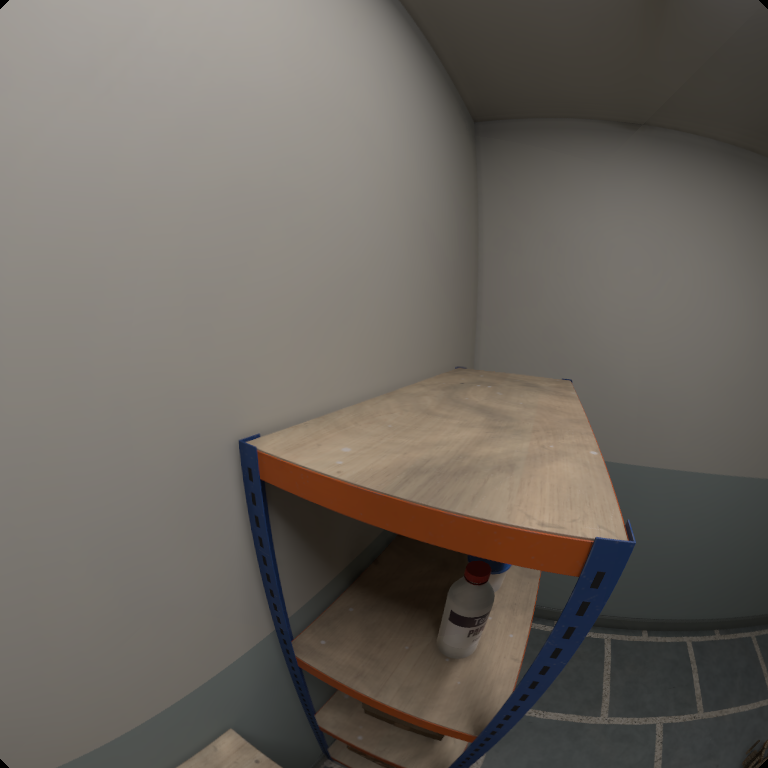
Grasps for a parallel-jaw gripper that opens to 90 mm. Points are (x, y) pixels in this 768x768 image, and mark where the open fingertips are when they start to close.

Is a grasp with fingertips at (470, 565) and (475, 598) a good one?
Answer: Yes

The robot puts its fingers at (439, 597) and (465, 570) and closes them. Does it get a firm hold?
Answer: No

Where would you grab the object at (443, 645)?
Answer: [[455, 576], [492, 575]]

